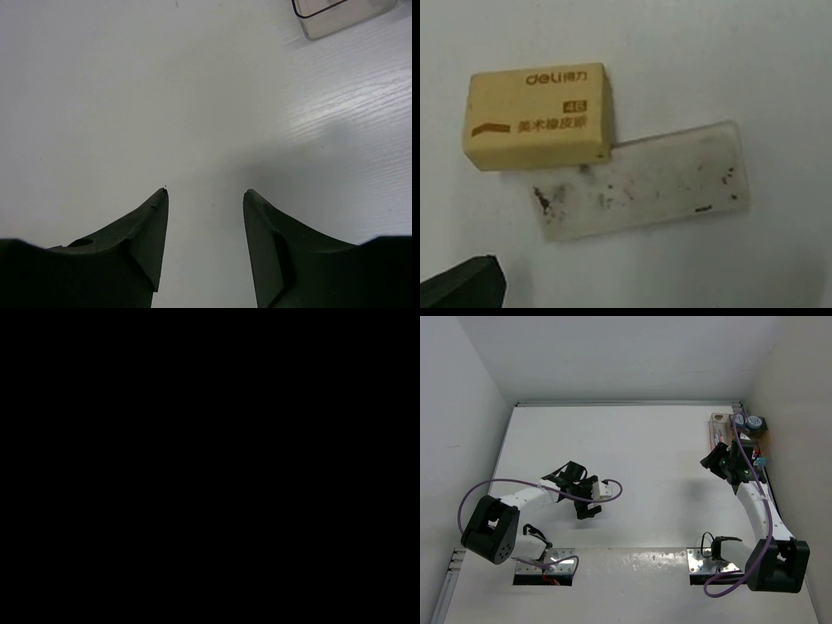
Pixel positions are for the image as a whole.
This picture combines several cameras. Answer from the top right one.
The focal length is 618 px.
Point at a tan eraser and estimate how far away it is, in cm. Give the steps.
Location: (538, 113)
Endpoints: (532, 69), (541, 169)
Span in pixels = sqrt((541 - 532)^2 + (169 - 69)^2) = 100 px
True span ≈ 2.4 cm
Depth = focal length * true span / span in pixels = 618 * 2.4 / 100 = 14.8 cm
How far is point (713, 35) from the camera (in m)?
0.15
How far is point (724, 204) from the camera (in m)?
0.15
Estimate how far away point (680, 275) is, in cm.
16.8
